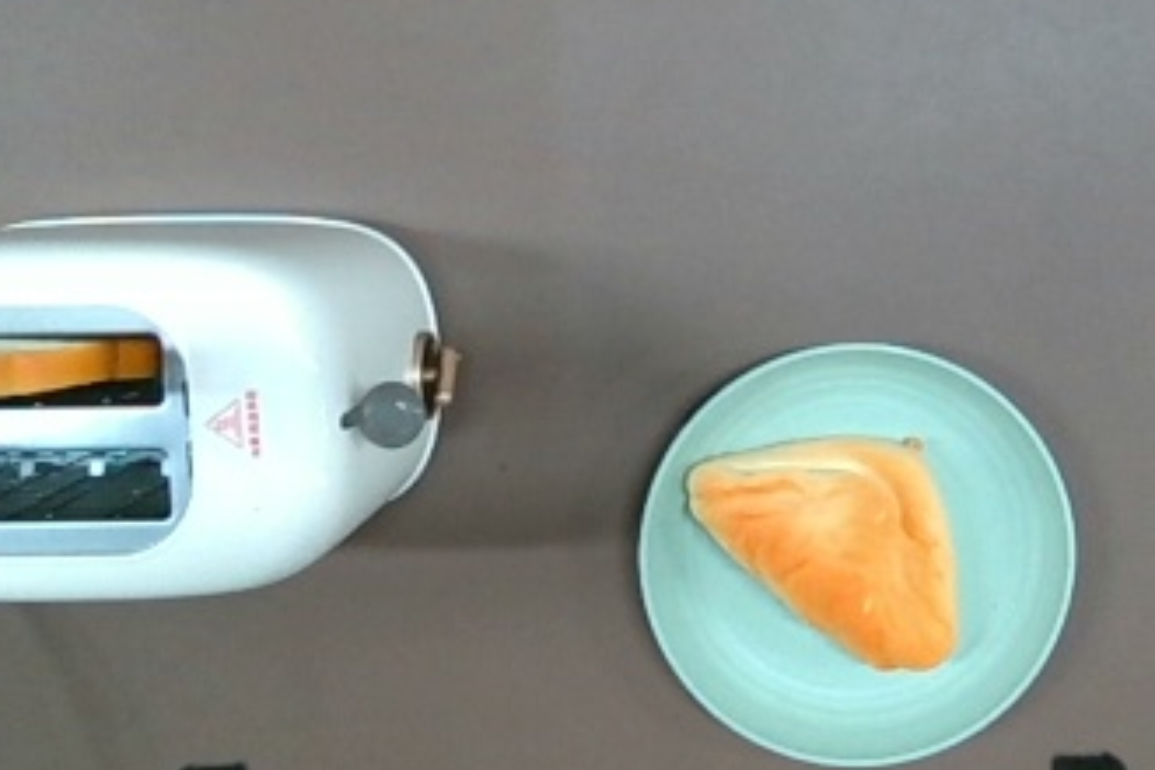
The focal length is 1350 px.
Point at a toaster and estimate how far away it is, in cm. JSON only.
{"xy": [271, 397], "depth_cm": 47.3}
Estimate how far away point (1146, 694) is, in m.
0.649
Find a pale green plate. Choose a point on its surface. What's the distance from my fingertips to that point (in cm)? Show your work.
Where the fingertips would meet: at (665, 750), depth ≈ 15.5 cm
Pale green plate: at (754, 666), depth ≈ 64.0 cm
Forward = object depth - fingertip depth = 64.0 - 15.5 = 48.5 cm
Right of the fingertips ≈ 1.2 cm
Down from the fingertips ≈ 12.7 cm
Total distance = sqrt(forward^2 + right^2 + down^2) = sqrt(48.5^2 + 1.2^2 + 12.7^2) = 50.1 cm
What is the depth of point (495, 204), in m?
0.629
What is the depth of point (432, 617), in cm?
64.8
